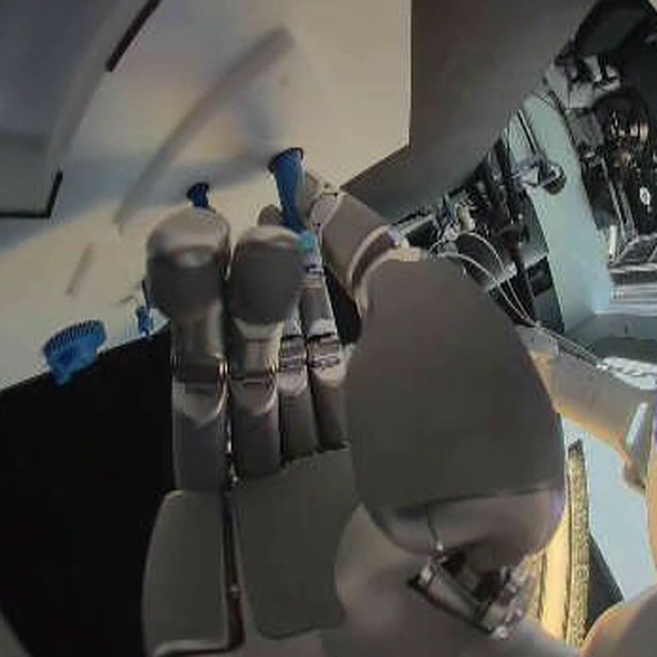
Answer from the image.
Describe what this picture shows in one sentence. A grey robotic hand reaches toward a pale surface with small blue parts on it, with cluttered equipment and cables in the background.
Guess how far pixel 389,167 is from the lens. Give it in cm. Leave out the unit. 24.0
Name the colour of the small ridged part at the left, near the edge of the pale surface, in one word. Blue
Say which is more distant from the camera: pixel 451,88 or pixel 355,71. pixel 451,88
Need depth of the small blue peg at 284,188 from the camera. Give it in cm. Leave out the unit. 12.1
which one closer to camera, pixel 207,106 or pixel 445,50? pixel 207,106
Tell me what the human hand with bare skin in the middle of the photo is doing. The hand in the middle is robotic rather than human, and it is reaching toward a pale surface.
